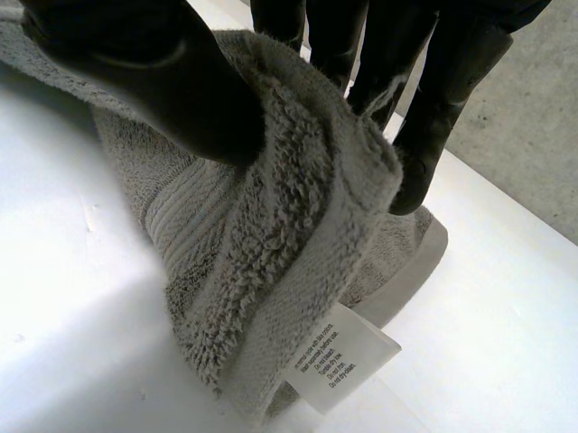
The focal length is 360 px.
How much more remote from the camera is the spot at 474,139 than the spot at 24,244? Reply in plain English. Close to 0.454 metres.
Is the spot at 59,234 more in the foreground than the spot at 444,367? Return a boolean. true
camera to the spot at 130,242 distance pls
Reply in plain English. It's roughly 0.186 metres from the lens.
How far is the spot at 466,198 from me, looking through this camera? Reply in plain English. The camera is 0.492 metres from the spot at 466,198.
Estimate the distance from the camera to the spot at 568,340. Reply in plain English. That's 0.315 metres.
